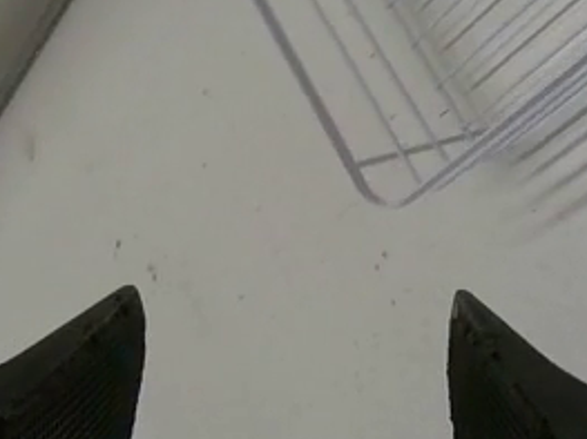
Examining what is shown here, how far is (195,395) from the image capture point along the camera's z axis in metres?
0.733

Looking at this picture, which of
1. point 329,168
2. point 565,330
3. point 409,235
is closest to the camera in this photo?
point 565,330

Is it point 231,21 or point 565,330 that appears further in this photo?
point 231,21

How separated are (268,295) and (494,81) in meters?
0.245

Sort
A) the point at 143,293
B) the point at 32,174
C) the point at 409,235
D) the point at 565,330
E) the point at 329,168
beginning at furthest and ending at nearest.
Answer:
the point at 32,174 > the point at 143,293 > the point at 329,168 > the point at 409,235 > the point at 565,330

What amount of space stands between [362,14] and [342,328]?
0.214 m

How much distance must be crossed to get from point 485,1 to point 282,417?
34.2 centimetres

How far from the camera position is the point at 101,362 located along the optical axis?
4.86 inches

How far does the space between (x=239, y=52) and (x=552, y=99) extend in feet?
0.831

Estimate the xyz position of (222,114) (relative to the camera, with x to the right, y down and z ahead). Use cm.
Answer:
(-5.4, -8.0, 66.8)

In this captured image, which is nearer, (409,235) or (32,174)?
(409,235)

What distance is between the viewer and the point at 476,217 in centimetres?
52.3

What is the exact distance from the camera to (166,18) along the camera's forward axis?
69.7 centimetres

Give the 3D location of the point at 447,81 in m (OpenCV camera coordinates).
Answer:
(0.093, -0.084, 0.524)

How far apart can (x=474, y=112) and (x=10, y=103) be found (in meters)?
0.536

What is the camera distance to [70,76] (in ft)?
2.633

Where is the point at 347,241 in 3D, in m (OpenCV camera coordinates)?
(0.037, 0.015, 0.596)

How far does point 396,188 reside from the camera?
0.562m

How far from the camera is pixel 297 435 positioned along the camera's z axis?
0.654m

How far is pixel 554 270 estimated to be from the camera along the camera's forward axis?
1.615ft

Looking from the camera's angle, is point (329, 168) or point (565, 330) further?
point (329, 168)

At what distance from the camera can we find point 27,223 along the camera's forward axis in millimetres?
886

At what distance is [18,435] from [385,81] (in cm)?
48.7
